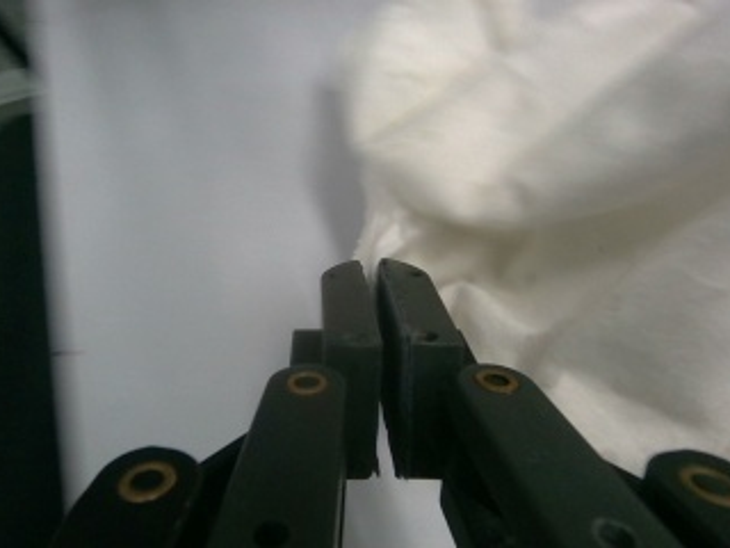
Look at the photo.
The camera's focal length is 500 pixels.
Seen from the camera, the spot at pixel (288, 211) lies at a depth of 155 millimeters.
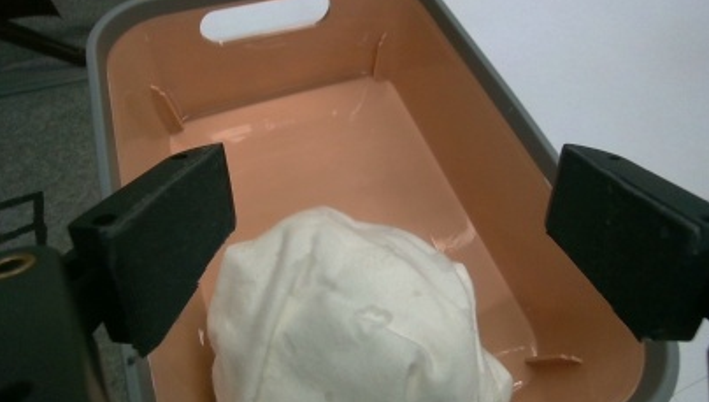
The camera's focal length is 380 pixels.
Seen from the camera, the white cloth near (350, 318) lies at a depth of 137 millimeters.
